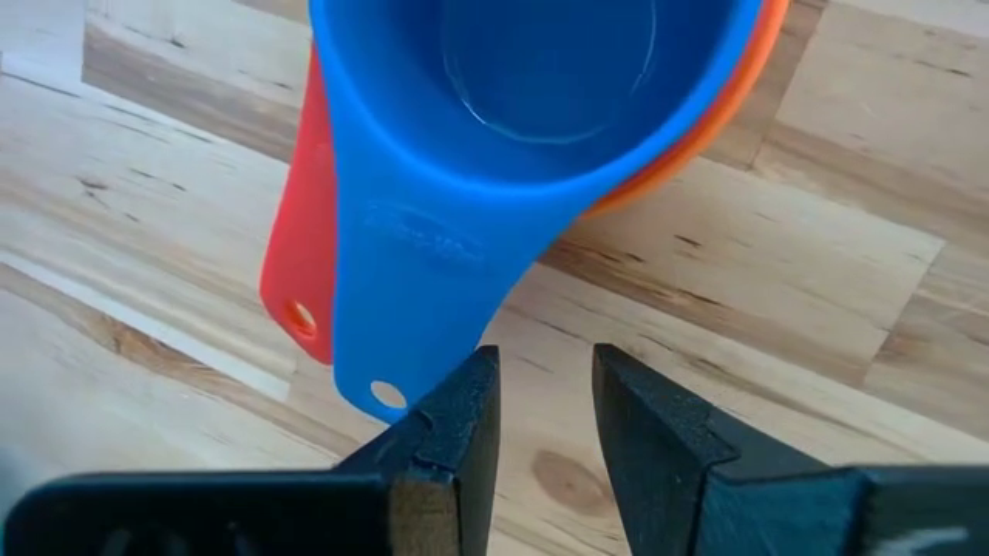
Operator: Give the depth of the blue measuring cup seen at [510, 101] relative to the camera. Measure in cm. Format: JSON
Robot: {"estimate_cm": 13.3}
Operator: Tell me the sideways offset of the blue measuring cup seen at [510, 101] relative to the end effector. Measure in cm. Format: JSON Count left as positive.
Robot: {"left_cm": 0.9}
